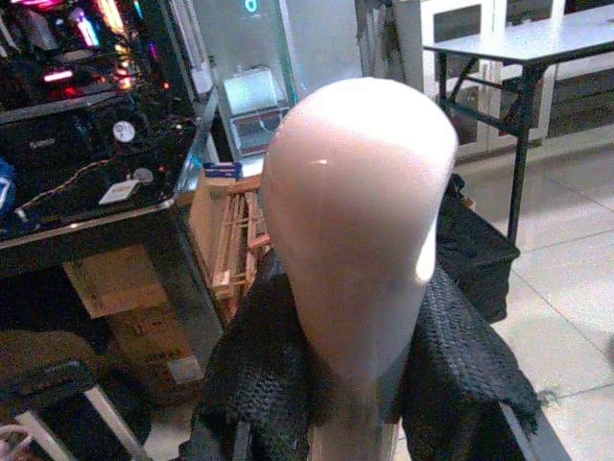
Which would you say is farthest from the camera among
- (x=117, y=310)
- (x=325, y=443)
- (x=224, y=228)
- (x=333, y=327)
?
(x=224, y=228)

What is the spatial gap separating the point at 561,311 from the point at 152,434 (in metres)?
1.17

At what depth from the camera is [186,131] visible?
1.04 m

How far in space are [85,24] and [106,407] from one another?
88.9 centimetres

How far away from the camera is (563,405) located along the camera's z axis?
34.79 inches

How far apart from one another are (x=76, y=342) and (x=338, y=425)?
0.95m

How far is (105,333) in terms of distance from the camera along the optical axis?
2.821ft

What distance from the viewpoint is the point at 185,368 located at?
0.97m

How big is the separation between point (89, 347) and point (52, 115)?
1.771 feet

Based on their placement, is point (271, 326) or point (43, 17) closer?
point (271, 326)

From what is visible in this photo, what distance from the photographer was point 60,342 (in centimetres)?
83.3

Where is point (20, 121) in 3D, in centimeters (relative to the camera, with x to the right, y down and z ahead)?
(-68.4, -25.6, 90.8)

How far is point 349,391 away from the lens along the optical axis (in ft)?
0.21

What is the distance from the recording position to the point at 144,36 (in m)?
1.00

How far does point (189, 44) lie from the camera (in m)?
1.23

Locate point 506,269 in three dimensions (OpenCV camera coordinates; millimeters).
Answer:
(515, 104, 1026)

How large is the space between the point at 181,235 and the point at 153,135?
0.36m

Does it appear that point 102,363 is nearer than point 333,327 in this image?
No

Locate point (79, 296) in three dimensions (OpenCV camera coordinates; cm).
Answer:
(-49.6, 14.1, 82.4)

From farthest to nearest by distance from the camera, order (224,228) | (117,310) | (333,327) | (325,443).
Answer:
(224,228), (117,310), (325,443), (333,327)

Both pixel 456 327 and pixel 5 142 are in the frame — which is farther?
pixel 5 142

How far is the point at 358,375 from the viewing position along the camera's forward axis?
62 millimetres
